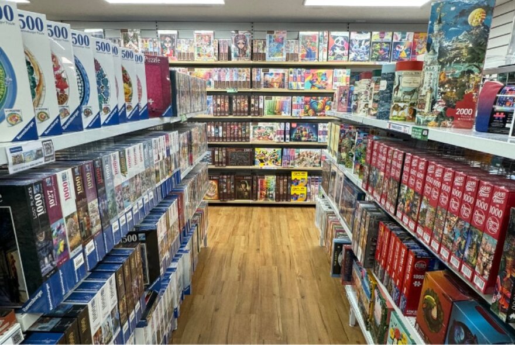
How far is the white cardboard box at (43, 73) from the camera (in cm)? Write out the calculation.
Edges: (31, 11), (51, 135)
Physical size ≈ 33.0 cm
Size in pixels = √((51 - 31)² + (135 - 11)²) = 126 px
Focal length ≈ 320 px
Distance from the camera = focal length · physical size / size in pixels = 320 · 33.0 / 126 = 83.8 cm
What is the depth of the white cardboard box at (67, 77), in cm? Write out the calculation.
Edges: (58, 22), (73, 132)
Physical size ≈ 33.3 cm
Size in pixels = √((73 - 58)² + (132 - 22)²) = 111 px
Distance from the camera = focal length · physical size / size in pixels = 320 · 33.3 / 111 = 96.0 cm
